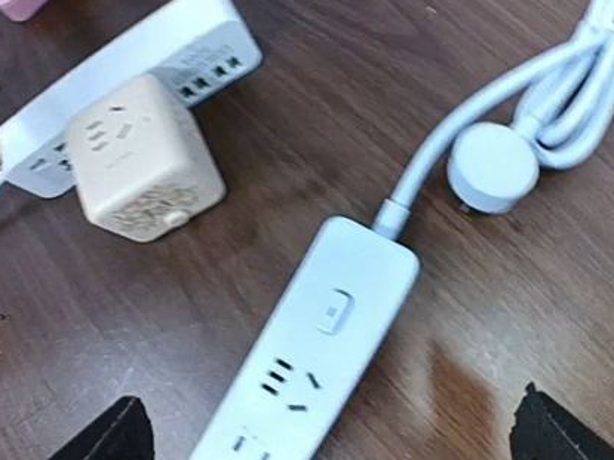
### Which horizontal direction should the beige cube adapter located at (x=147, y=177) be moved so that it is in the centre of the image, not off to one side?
right

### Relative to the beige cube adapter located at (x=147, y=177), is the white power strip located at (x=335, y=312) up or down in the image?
down

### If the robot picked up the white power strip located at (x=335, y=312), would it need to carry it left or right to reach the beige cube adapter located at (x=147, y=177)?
left

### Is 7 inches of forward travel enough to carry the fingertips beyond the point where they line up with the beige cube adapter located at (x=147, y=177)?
yes

